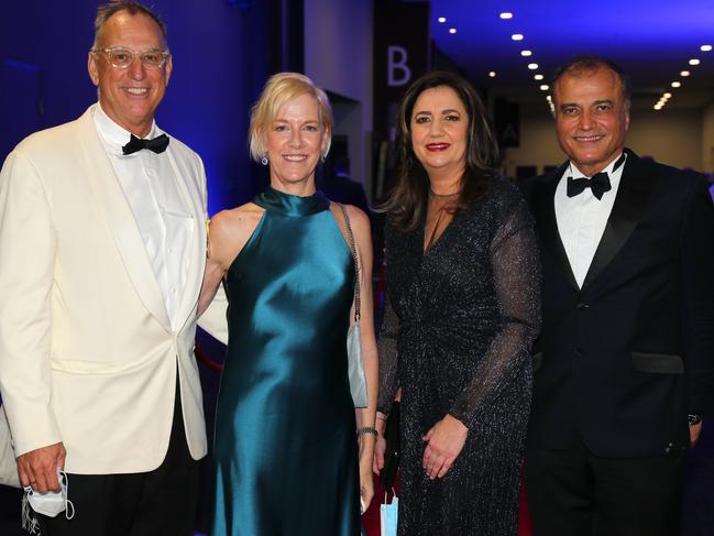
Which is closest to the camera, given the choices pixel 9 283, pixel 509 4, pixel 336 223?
pixel 9 283

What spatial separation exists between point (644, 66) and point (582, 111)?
19.7 meters

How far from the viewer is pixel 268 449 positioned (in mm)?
2463

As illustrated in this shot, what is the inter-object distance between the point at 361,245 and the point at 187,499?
93 centimetres

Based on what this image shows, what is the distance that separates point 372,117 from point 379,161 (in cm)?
104

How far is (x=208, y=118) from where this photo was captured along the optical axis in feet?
29.8

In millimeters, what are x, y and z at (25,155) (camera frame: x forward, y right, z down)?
(2248, -880, -298)

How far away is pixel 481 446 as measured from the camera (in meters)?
2.44

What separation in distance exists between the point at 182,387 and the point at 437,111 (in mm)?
1121

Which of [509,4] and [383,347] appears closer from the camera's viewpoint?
[383,347]

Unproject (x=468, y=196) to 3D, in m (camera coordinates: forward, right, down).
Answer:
(2.54, 0.33, -0.21)

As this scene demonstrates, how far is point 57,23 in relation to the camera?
6055mm

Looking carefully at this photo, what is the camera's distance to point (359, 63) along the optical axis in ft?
43.0

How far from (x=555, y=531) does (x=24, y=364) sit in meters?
1.74

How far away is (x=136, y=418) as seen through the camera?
236 centimetres

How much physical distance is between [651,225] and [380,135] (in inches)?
432

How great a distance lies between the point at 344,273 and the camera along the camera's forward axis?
101 inches

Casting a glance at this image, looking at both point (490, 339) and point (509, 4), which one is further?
point (509, 4)

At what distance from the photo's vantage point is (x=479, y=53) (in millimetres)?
19141

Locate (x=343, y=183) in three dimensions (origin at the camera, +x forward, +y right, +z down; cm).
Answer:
(958, -15, -96)

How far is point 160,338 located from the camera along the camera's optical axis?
2.38 metres

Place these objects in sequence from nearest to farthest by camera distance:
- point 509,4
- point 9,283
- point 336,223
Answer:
point 9,283 → point 336,223 → point 509,4
